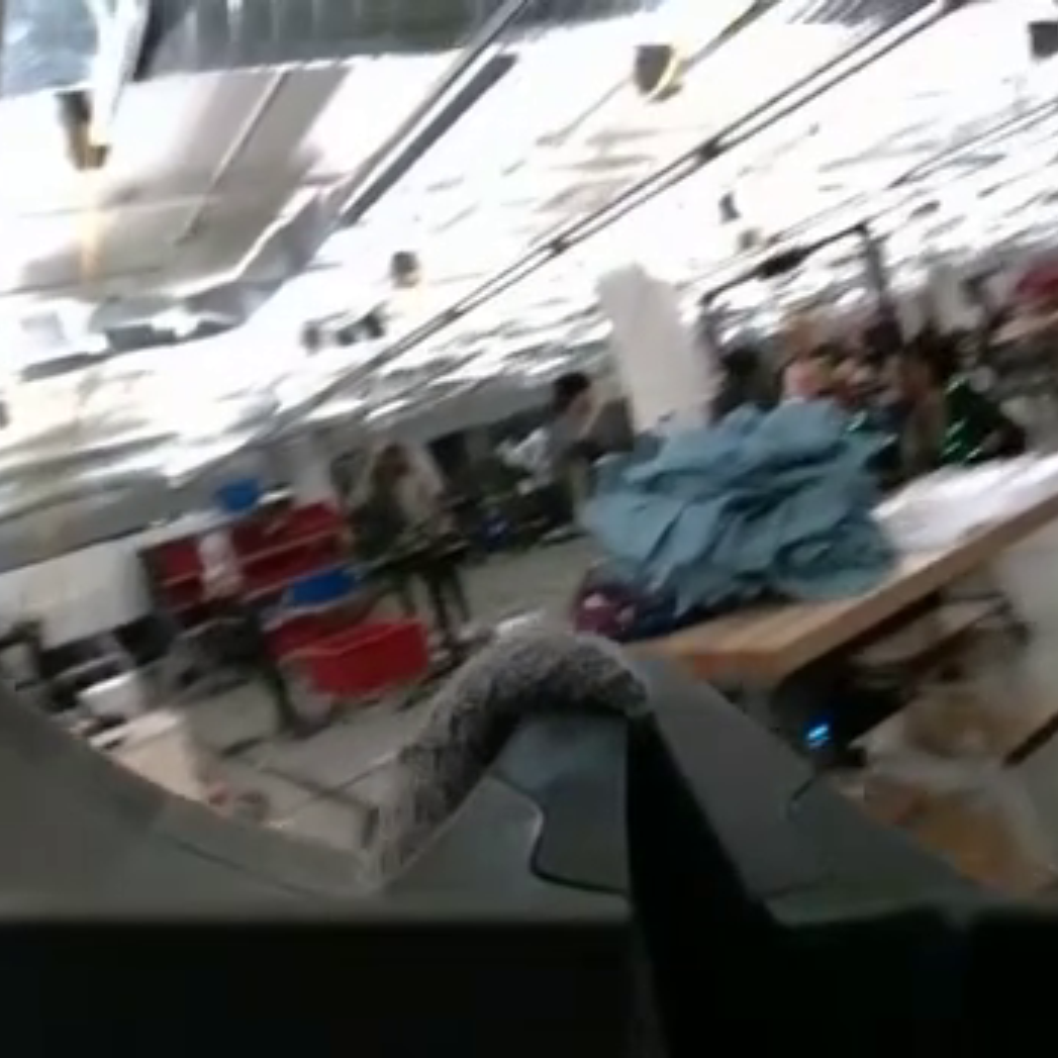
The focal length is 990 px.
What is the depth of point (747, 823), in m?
0.069
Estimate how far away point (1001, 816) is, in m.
2.047
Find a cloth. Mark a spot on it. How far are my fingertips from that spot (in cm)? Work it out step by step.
Where the fingertips would meet: at (615, 712), depth ≈ 10.9 cm
Cloth: at (729, 519), depth ≈ 179.5 cm
Forward = object depth - fingertip depth = 179.5 - 10.9 = 168.6 cm
Right of the fingertips ≈ 37.1 cm
Down from the fingertips ≈ -6.4 cm
Total distance = sqrt(forward^2 + right^2 + down^2) = sqrt(168.6^2 + 37.1^2 + (-6.4)^2) = 172.8 cm
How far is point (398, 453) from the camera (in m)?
5.662
